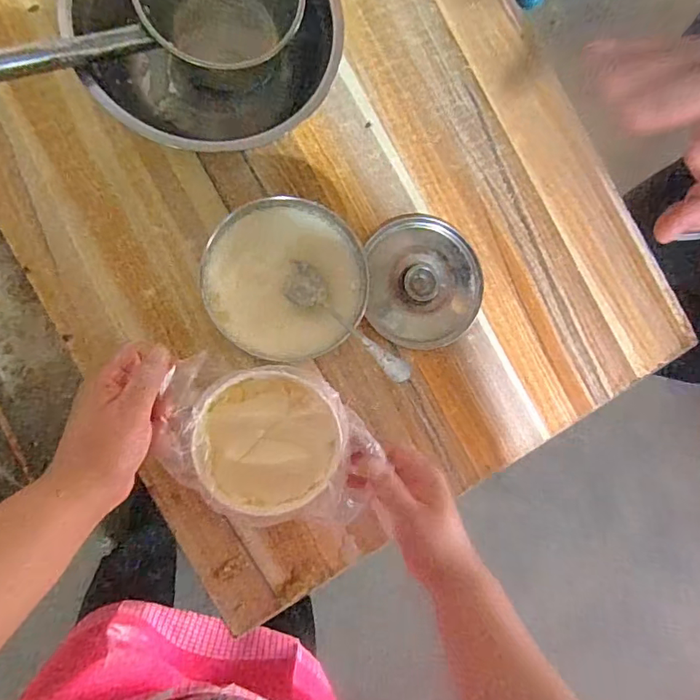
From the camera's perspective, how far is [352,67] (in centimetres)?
50.7

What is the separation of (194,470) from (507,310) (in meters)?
0.350

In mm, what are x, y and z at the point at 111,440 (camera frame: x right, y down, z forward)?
(-165, 63, 336)

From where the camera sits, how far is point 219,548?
46.2 cm

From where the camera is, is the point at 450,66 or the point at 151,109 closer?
the point at 151,109

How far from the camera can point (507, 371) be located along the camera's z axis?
1.691ft

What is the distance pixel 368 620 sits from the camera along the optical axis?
1.223m

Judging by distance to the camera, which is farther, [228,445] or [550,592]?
[550,592]

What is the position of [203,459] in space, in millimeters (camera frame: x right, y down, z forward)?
(-116, 87, 383)

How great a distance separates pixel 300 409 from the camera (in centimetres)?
41.4

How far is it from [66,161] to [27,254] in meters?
0.095

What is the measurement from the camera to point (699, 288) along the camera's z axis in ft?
1.975

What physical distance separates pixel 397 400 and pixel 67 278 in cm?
33.5

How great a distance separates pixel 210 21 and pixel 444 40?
9.70 inches

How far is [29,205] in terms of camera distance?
449 millimetres

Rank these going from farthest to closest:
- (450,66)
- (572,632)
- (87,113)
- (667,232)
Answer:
(572,632)
(450,66)
(87,113)
(667,232)

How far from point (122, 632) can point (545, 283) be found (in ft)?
2.112

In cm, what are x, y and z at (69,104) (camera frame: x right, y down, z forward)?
(-26.8, -23.4, 46.3)

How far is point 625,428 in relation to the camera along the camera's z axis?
4.277 ft

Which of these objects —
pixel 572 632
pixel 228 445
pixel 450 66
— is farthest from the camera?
pixel 572 632

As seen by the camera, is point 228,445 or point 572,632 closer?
point 228,445

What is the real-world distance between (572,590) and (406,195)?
1.129 meters

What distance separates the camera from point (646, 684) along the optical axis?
1.204 meters
